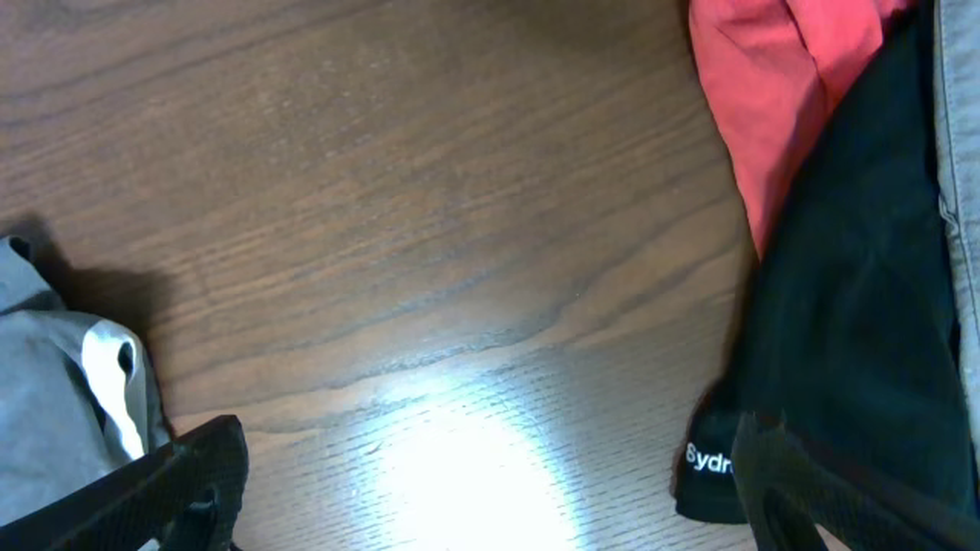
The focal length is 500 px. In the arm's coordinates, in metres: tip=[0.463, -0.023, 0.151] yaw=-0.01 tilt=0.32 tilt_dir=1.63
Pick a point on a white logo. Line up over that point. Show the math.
White logo: at (720, 466)
Where the gripper would land: (494, 309)
Offset right in the picture ≈ 0.116 m
Offset up in the picture ≈ -0.079 m
Picture right, in the arm's axes = (cos(yaw), sin(yaw)) = (cos(-0.01), sin(-0.01)) = (1.000, -0.010)
Picture up, in the arm's axes = (-sin(yaw), cos(yaw)) = (0.010, 1.000)
Move = offset right × picture right + offset up × picture up = 0.116 × (1.000, -0.010) + (-0.079) × (0.010, 1.000) = (0.115, -0.080) m
Target = tip + move = (0.463, -0.023) + (0.115, -0.080) = (0.578, -0.103) m
Distance to move = √(0.115² + (-0.080)²) = 0.140 m
Lined up before the move (within 0.02 m)? 0.140 ≥ 0.02, so no
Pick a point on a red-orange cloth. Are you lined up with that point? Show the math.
Red-orange cloth: at (784, 51)
Where the gripper would land: (494, 309)
Offset right in the picture ≈ 0.133 m
Offset up in the picture ≈ 0.123 m
Picture right, in the arm's axes = (cos(yaw), sin(yaw)) = (cos(-0.01), sin(-0.01)) = (1.000, -0.010)
Picture up, in the arm's axes = (-sin(yaw), cos(yaw)) = (0.010, 1.000)
Move = offset right × picture right + offset up × picture up = 0.133 × (1.000, -0.010) + 0.123 × (0.010, 1.000) = (0.134, 0.122) m
Target = tip + move = (0.463, -0.023) + (0.134, 0.122) = (0.597, 0.099) m
Distance to move = √(0.134² + 0.122²) = 0.181 m
Lined up (within 0.02 m)? 0.181 ≥ 0.02, so no
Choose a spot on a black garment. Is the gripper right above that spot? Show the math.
Black garment: at (842, 369)
Where the gripper would land: (494, 309)
Offset right in the picture ≈ 0.169 m
Offset up in the picture ≈ -0.026 m
Picture right, in the arm's axes = (cos(yaw), sin(yaw)) = (cos(-0.01), sin(-0.01)) = (1.000, -0.010)
Picture up, in the arm's axes = (-sin(yaw), cos(yaw)) = (0.010, 1.000)
Move = offset right × picture right + offset up × picture up = 0.169 × (1.000, -0.010) + (-0.026) × (0.010, 1.000) = (0.169, -0.028) m
Target = tip + move = (0.463, -0.023) + (0.169, -0.028) = (0.632, -0.051) m
Distance to move = √(0.169² + (-0.028)²) = 0.171 m
Lined up (within 0.02 m)? 0.171 ≥ 0.02, so no
